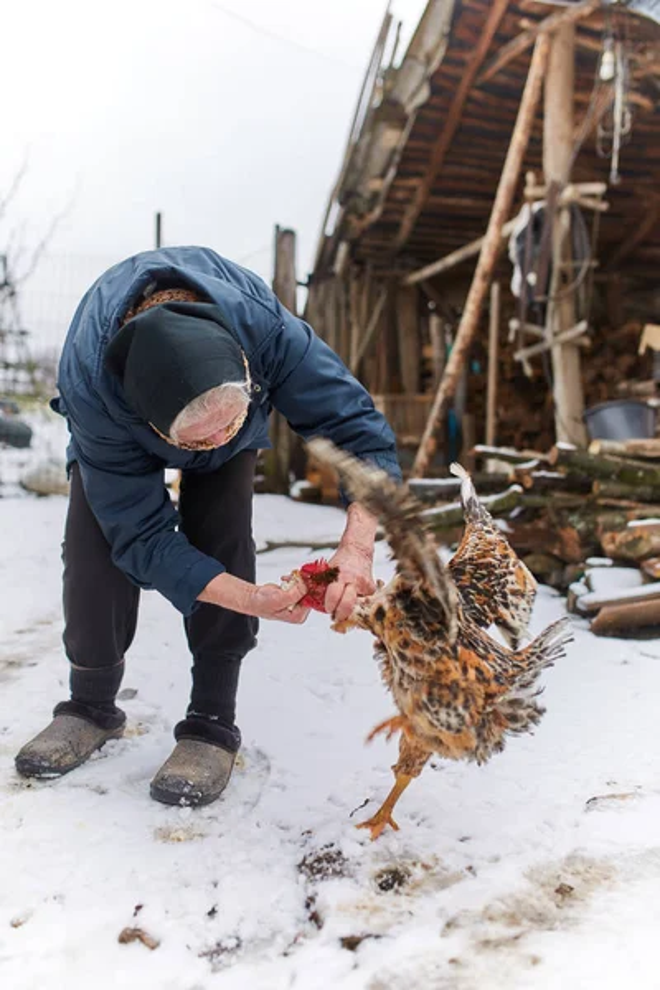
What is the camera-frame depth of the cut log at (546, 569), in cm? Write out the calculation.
Edge pixels: (522, 558), (564, 573)
Actual size parallel to the image plane ≈ 25.8 cm
Apparent size = sqrt((564 - 522)^2 + (573 - 558)^2) = 45 px
Focal length ≈ 720 px
Depth = focal length * actual size / apparent size = 720 * 25.8 / 45 = 412.8 cm
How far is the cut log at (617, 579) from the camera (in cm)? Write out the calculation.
Edge pixels: (584, 580), (643, 579)
Actual size parallel to the image plane ≈ 28.9 cm
Apparent size = sqrt((643 - 584)^2 + (580 - 579)^2) = 59 px
Depth = focal length * actual size / apparent size = 720 * 28.9 / 59 = 352.7 cm
